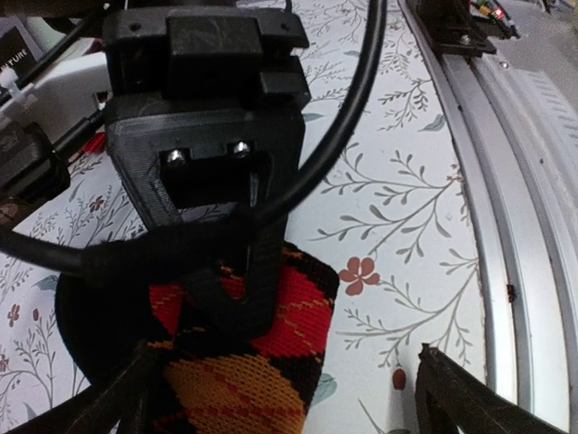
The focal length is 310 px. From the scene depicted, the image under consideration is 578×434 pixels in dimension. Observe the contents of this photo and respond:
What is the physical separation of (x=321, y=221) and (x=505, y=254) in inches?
3.76

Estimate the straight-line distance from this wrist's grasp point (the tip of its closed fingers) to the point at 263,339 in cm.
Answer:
1.3

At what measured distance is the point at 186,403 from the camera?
73 millimetres

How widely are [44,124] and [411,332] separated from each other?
0.560 feet

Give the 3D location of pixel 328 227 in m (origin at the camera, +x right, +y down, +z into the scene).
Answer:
(0.021, 0.007, 0.151)

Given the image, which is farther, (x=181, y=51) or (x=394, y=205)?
(x=394, y=205)

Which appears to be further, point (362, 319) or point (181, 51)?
point (362, 319)

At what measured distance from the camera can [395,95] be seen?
0.210 m

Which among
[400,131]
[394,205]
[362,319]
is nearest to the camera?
[362,319]

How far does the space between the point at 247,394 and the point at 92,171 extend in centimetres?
22.9

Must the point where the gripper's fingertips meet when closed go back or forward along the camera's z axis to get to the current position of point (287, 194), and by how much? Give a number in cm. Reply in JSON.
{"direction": "back", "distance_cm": 4.1}

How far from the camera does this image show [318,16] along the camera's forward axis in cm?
34.4

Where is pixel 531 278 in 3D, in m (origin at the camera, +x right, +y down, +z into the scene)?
(0.116, 0.031, 0.111)

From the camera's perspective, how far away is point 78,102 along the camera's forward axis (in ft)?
0.321

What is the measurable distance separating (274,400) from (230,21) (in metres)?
0.109

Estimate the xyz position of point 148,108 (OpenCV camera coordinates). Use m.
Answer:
(-0.042, -0.031, 0.084)

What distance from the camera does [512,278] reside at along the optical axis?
11.5 centimetres

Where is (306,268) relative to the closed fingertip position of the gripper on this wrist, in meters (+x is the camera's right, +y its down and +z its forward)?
(0.007, -0.032, 0.012)

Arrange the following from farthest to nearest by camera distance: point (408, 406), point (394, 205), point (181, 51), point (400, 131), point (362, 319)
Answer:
point (400, 131) → point (394, 205) → point (362, 319) → point (408, 406) → point (181, 51)

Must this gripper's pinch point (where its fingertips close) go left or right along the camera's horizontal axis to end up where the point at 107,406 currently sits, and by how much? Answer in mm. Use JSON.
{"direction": "left", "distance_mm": 46}

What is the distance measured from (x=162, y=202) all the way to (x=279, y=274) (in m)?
0.046

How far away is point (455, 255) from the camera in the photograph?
12.8 centimetres

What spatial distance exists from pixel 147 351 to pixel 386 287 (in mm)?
99

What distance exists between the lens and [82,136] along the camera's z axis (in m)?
0.100

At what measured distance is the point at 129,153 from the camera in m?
0.081

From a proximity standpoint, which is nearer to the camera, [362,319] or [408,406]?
[408,406]

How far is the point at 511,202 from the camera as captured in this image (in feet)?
0.450
